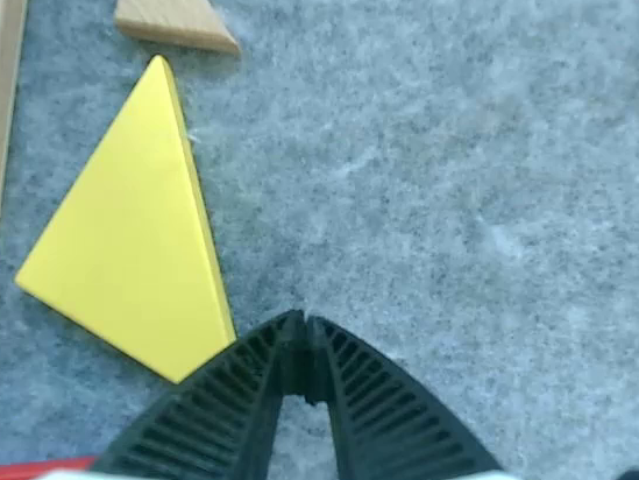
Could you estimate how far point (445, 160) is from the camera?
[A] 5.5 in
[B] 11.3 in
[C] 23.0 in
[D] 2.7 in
A

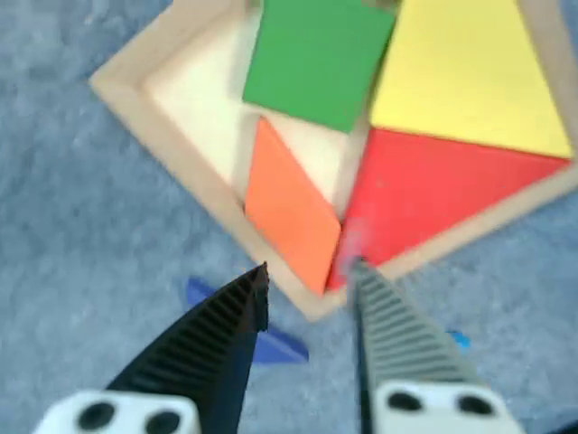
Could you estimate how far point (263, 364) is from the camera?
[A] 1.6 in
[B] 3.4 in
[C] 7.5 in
C

